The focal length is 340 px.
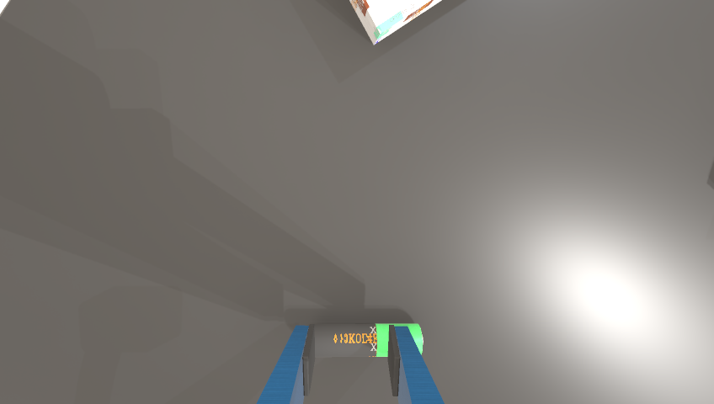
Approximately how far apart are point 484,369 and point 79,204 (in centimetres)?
20.4

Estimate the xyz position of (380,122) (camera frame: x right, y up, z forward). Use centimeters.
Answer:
(1.0, 3.2, 13.6)

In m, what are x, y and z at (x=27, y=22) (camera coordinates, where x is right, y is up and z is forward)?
(-0.118, 0.064, 0.120)

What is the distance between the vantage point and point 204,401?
172 millimetres

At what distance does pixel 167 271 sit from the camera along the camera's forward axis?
150 millimetres

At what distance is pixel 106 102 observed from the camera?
0.424 feet

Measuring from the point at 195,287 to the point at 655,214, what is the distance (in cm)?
21.2

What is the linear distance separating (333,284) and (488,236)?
2.93 inches

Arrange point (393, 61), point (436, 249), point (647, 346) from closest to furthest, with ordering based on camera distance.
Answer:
point (393, 61)
point (436, 249)
point (647, 346)

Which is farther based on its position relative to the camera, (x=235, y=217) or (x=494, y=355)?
(x=494, y=355)

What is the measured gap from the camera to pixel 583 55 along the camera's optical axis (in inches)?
5.20

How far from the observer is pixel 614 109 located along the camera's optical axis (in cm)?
13.9

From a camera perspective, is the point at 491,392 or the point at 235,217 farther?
the point at 491,392

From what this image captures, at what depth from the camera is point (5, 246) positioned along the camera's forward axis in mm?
144

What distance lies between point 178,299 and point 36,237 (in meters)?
0.063

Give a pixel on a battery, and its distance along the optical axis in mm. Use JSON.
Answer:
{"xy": [358, 339], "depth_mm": 150}

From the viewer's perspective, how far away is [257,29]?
12.4cm

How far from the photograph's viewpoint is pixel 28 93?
12.7cm
